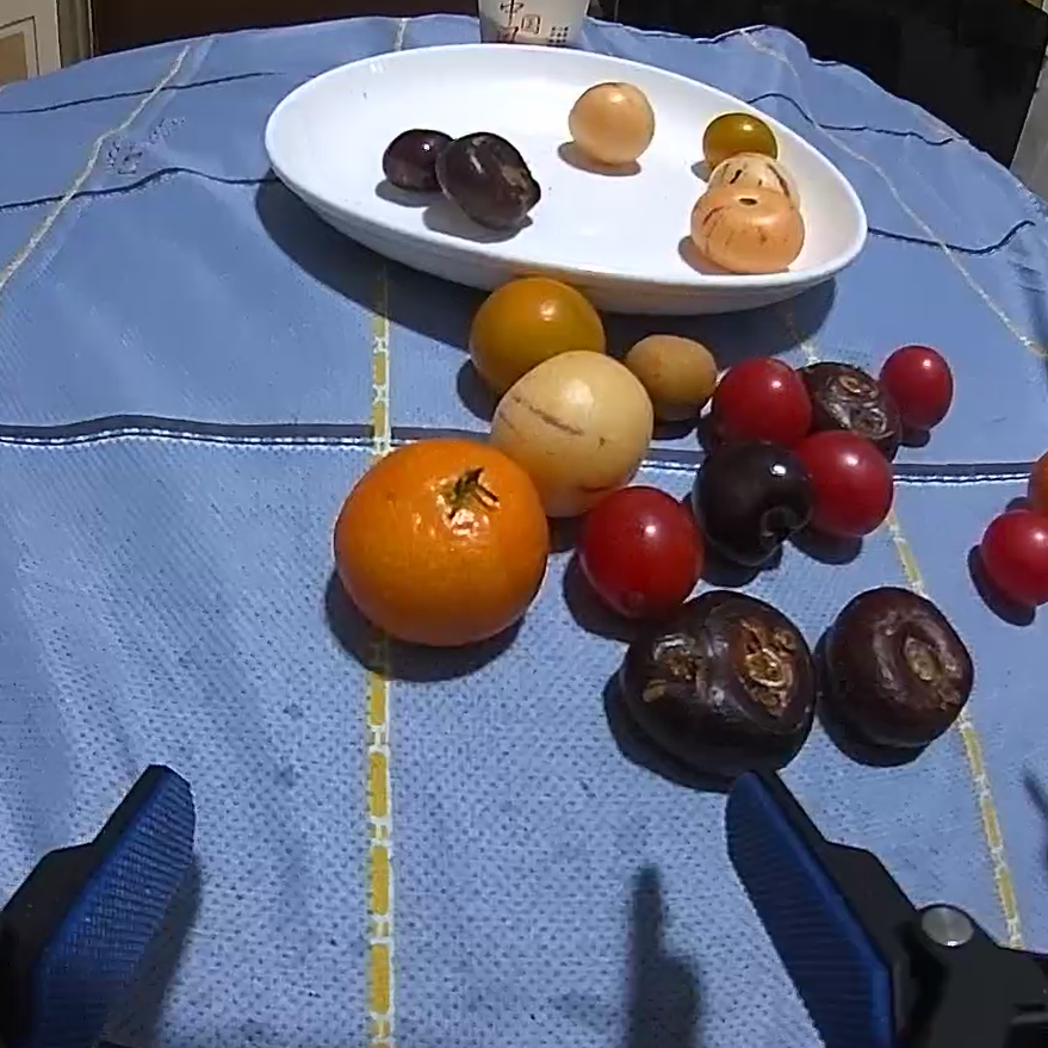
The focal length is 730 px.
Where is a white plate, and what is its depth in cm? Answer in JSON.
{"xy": [603, 233], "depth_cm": 26.2}
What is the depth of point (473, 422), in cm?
20.6
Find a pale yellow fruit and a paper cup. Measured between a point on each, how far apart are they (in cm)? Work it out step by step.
Pale yellow fruit: pixel (577, 421), depth ≈ 15.8 cm
Paper cup: pixel (531, 1), depth ≈ 30.7 cm
Offset in the image plane ≈ 28.2 cm
Depth offset = 30.7 - 15.8 = 14.9 cm
Straight-line distance = √(offset in the image plane² + depth offset²) = √(28.2² + 14.9²) = 31.9 cm
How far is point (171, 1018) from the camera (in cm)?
11.7
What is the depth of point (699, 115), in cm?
31.8
